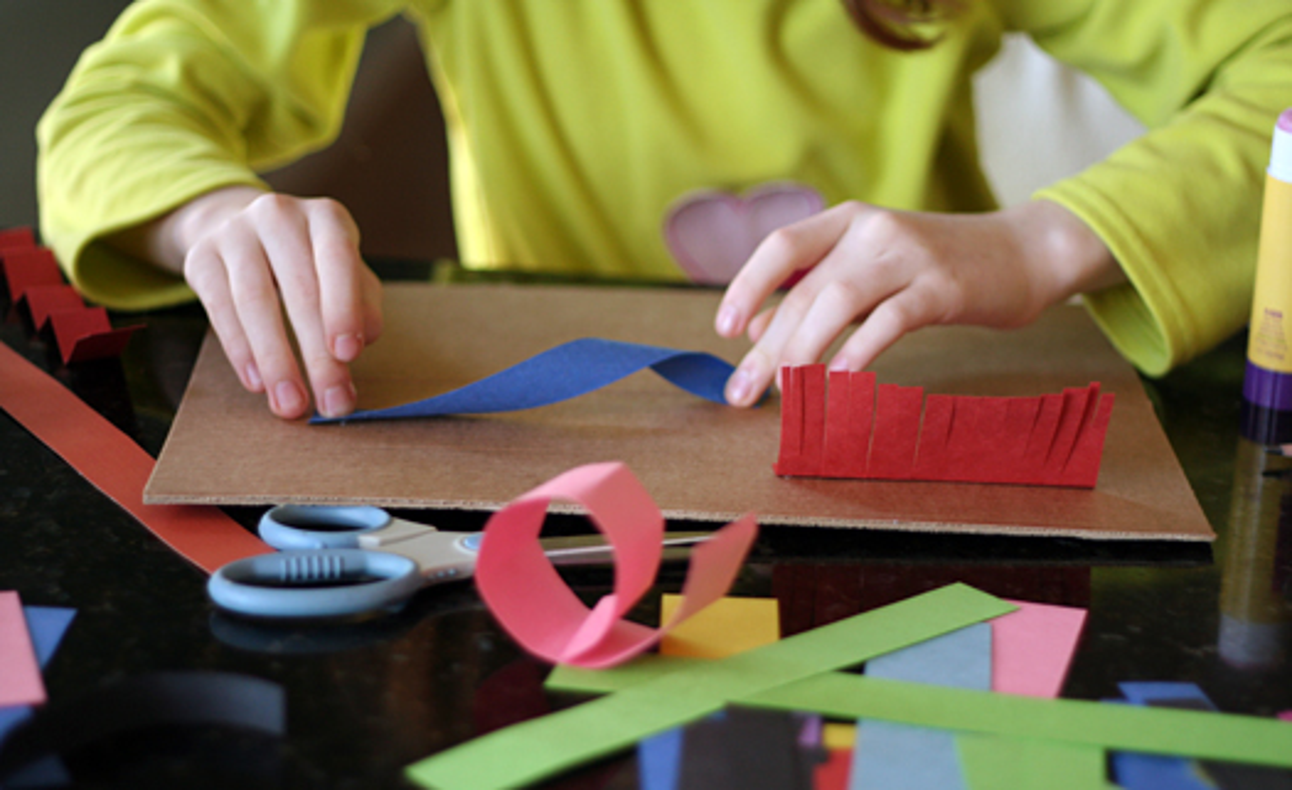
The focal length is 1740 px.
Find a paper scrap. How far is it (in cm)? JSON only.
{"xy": [562, 377], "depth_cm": 57.3}
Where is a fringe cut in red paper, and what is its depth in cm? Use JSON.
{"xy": [936, 431], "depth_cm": 52.4}
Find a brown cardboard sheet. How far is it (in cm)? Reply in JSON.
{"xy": [663, 424], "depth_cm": 56.8}
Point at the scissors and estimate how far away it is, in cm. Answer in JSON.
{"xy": [370, 559], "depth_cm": 46.3}
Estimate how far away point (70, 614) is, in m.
0.46
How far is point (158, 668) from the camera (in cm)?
43.3
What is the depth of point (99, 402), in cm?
59.3
